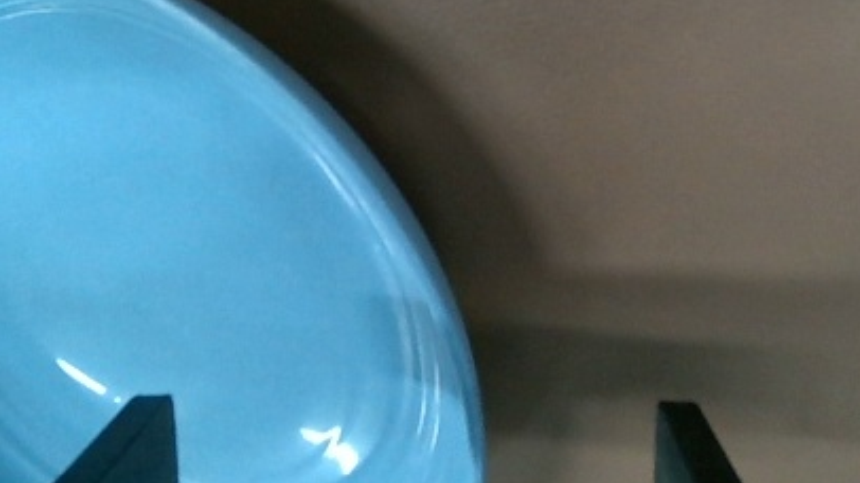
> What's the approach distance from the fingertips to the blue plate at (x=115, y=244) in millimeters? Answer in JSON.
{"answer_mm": 39}
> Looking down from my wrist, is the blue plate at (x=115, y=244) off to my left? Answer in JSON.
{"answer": true}
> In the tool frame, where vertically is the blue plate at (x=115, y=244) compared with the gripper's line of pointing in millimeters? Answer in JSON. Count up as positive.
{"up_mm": 26}
